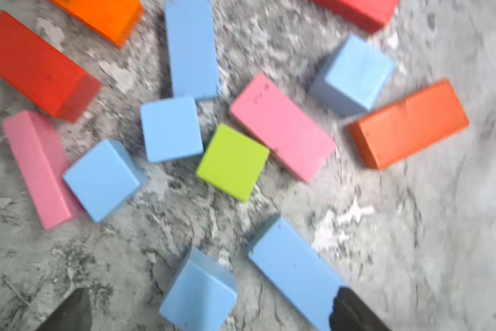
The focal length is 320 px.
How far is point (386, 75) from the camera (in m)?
0.171
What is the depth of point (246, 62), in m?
0.201
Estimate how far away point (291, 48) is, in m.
0.202
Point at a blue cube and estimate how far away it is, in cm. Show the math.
Position in the image: (198, 296)
Endpoints: (174, 279), (227, 315)
Size in pixels = sqrt((227 - 174)**2 + (315 - 279)**2) = 64 px
True size ~ 3.1 cm
Depth = focal length * true size / size in pixels = 320 * 3.1 / 64 = 15.5 cm
